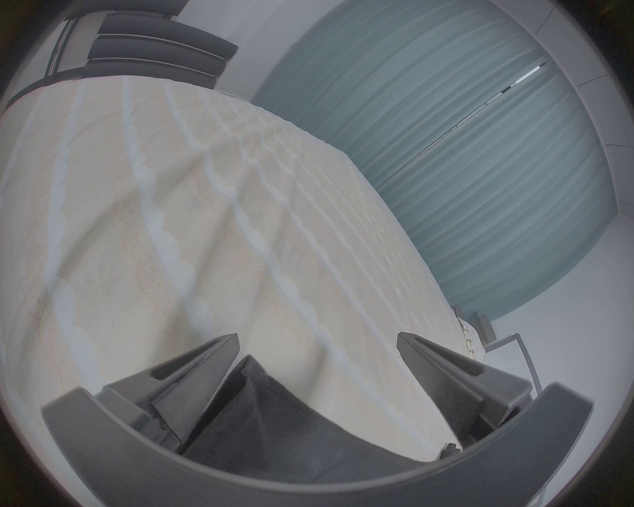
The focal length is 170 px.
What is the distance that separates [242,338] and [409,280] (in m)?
0.501

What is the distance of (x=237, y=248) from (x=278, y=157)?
22.9cm

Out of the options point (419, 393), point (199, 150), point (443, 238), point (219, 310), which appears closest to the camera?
point (219, 310)

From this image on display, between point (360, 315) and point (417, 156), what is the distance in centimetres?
134.9

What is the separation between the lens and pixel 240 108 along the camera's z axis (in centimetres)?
30.4

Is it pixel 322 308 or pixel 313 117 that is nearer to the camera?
pixel 322 308

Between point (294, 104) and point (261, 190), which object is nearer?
point (261, 190)

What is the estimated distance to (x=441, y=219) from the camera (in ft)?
3.686

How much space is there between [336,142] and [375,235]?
121.0cm

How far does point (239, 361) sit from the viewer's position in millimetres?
89

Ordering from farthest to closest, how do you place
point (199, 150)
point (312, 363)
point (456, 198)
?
1. point (456, 198)
2. point (199, 150)
3. point (312, 363)

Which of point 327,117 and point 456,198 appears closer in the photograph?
point 456,198

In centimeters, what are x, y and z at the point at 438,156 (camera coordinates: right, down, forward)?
(89.0, -70.7, 97.9)

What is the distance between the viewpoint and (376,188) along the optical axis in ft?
4.152

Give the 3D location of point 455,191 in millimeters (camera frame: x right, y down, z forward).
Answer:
(1030, -460, 1005)

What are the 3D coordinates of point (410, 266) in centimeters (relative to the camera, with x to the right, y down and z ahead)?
(34.1, 4.4, 57.2)

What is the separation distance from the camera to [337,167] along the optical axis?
58.4 centimetres

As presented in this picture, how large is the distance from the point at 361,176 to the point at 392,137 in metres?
0.578

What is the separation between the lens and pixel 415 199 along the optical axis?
115.9 centimetres

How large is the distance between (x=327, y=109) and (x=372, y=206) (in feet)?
3.970

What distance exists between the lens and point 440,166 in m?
0.997

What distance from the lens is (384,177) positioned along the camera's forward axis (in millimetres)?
1206

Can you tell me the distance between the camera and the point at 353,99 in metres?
1.079
